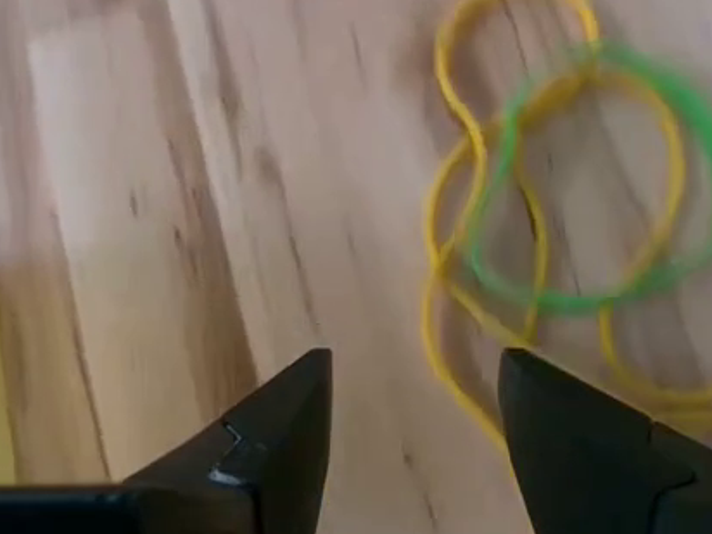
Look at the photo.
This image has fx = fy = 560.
Which object, the point at x=294, y=346 or the point at x=247, y=436, has more distance to the camera?
The point at x=294, y=346
What's the z-distance of the point at x=555, y=177 from the camera?
Approximately 0.128 m
Is the gap between the camera and the point at x=657, y=445 smaller than 0.04 m? True or false?
False
how about the point at x=320, y=324, is it farther than 0.054 m from the camera
True or false?
True
